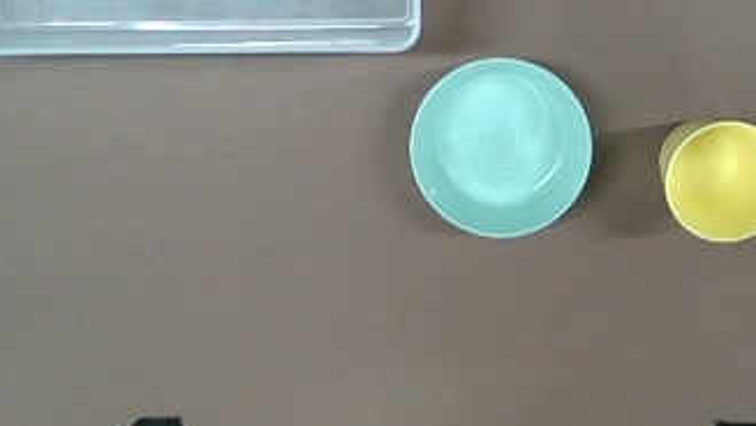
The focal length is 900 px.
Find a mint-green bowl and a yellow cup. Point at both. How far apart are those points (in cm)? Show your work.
Mint-green bowl: pixel (500, 137), depth ~ 63.3 cm
Yellow cup: pixel (724, 172), depth ~ 61.5 cm
Offset in the image plane ~ 15.6 cm
Depth offset = 63.3 - 61.5 = 1.8 cm
Straight-line distance = sqrt(offset in the image plane**2 + depth offset**2) = sqrt(15.6**2 + 1.8**2) = 15.7 cm
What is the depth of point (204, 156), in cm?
63.4
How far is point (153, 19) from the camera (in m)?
0.62
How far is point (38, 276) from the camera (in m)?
0.65
